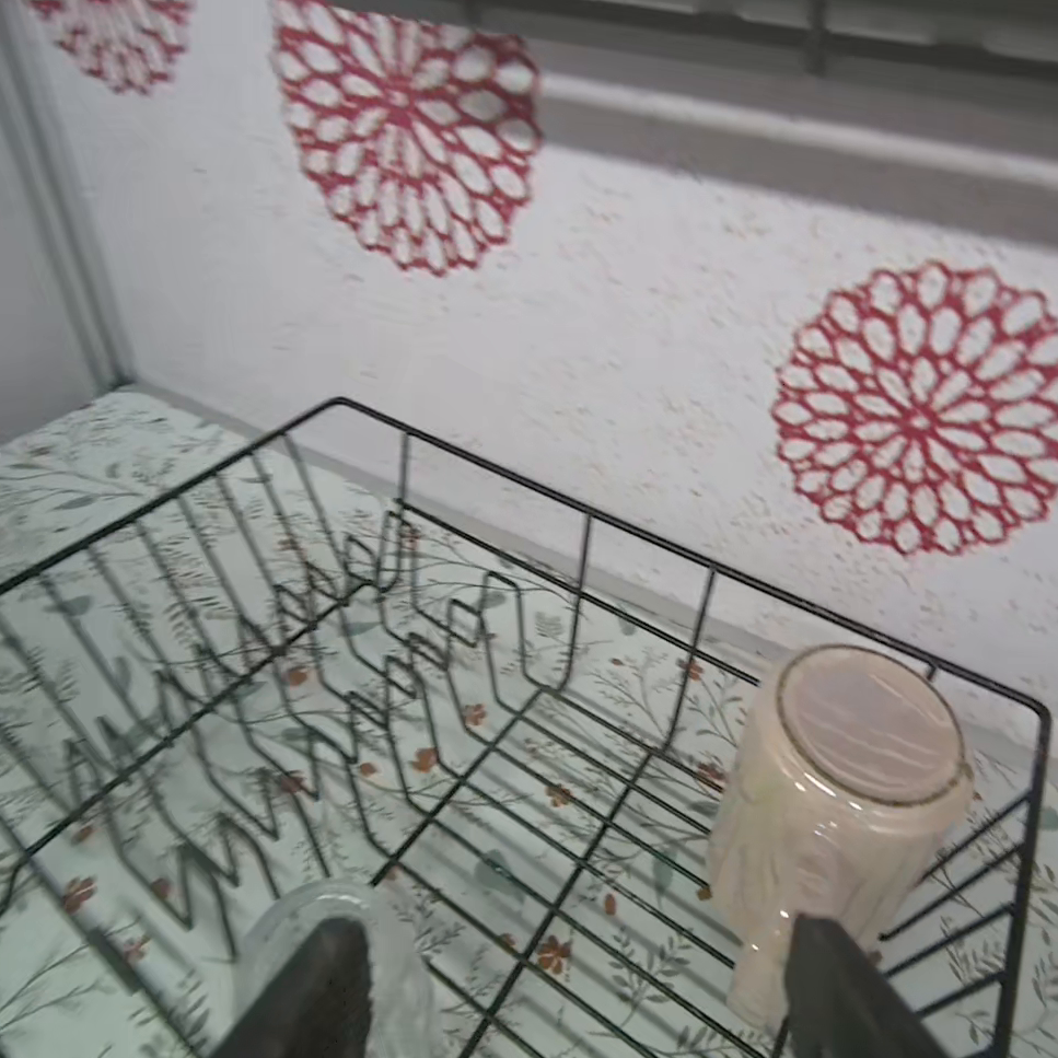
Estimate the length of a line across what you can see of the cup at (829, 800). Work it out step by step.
Actual size ≈ 13.0 cm
Edges: (742, 942), (911, 670)
Apparent size = √((911 − 742)² + (942 − 670)²) = 320 px
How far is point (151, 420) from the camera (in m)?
0.681
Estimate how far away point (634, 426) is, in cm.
52.0
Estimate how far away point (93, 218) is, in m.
0.673
